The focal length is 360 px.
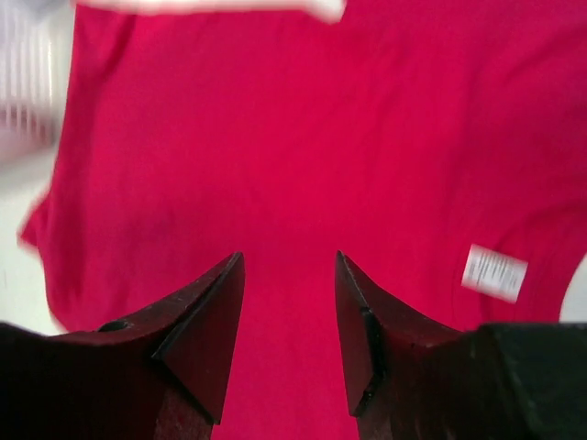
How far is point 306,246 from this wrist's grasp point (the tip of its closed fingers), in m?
0.189

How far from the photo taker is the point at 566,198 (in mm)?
256

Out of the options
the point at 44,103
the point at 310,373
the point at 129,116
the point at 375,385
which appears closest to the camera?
the point at 375,385

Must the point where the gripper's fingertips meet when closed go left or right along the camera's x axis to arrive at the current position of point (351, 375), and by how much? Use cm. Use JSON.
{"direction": "right", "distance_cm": 1.9}

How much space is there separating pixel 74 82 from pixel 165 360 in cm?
52.6

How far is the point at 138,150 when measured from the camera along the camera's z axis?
43.4cm

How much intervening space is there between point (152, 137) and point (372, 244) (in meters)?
0.290

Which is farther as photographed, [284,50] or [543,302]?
[284,50]

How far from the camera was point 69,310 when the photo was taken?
45.9cm

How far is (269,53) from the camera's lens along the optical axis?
365 millimetres

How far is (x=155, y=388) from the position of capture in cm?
6.2

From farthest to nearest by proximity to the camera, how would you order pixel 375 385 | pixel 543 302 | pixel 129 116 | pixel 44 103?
pixel 44 103
pixel 129 116
pixel 543 302
pixel 375 385

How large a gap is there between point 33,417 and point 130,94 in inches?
18.85

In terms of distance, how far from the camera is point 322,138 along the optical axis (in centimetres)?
33.7

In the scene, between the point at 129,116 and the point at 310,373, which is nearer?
the point at 310,373

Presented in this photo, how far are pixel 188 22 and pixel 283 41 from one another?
134 millimetres

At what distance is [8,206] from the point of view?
21.31 inches

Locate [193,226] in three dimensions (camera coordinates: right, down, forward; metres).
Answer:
(-0.118, 0.010, 0.394)

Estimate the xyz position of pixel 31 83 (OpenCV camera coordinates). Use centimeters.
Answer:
(-38.5, -19.2, 50.9)

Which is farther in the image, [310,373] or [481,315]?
[310,373]

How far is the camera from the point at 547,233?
259 millimetres

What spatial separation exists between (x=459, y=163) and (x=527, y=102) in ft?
0.214

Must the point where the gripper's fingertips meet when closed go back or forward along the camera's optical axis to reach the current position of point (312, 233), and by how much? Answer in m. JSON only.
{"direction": "forward", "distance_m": 0.187}

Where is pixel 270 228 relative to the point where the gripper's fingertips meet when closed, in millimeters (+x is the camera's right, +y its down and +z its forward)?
(-25, -8, 205)

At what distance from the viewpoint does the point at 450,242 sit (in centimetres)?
28.6

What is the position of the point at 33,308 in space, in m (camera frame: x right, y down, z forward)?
(-0.380, 0.128, 0.506)

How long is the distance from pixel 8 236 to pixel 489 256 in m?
0.642
